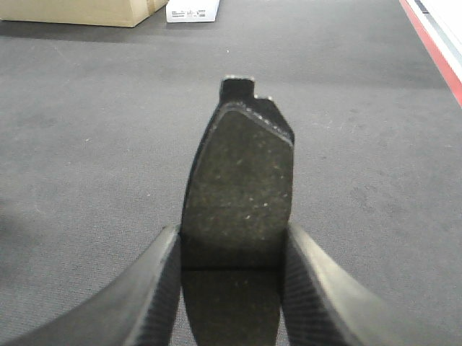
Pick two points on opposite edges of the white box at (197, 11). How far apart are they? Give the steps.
Real size ≈ 14.4 cm
Edge pixels: (166, 11), (216, 11)
Apparent size = 216 − 166 = 50 px
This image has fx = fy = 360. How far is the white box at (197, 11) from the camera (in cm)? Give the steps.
Depth = focal length × real size ÷ apparent size = 360 × 14.4 ÷ 50 = 103.7 cm
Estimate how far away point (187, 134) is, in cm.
58.5
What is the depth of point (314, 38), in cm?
90.6
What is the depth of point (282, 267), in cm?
12.1
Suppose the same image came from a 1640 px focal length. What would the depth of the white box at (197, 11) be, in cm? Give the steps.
Depth = focal length × real size ÷ apparent size = 1640 × 14.4 ÷ 50 = 472.3 cm
